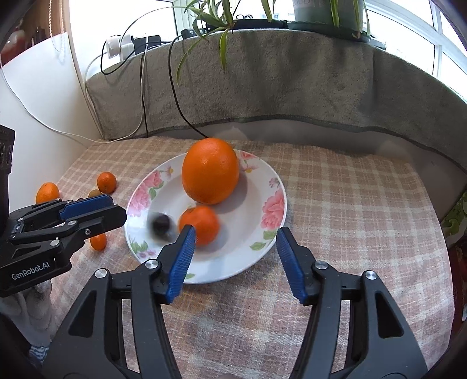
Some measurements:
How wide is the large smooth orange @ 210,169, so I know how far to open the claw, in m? 0.063 metres.
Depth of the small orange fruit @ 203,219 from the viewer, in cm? 15.3 centimetres.
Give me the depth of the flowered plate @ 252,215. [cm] 18.7 centimetres.
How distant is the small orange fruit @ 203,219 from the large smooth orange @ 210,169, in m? 0.050 metres.
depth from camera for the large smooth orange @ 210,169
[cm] 17.5 centimetres.
